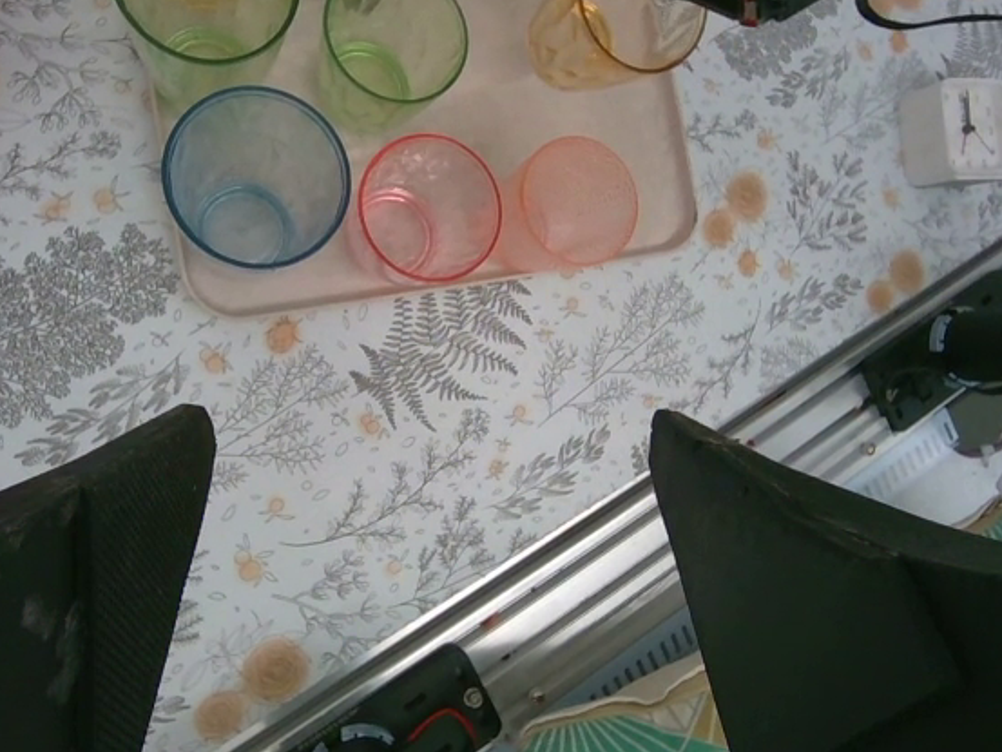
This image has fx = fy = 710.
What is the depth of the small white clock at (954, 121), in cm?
62.9
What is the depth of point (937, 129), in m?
0.609
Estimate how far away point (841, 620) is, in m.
0.080
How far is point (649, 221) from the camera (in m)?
0.541
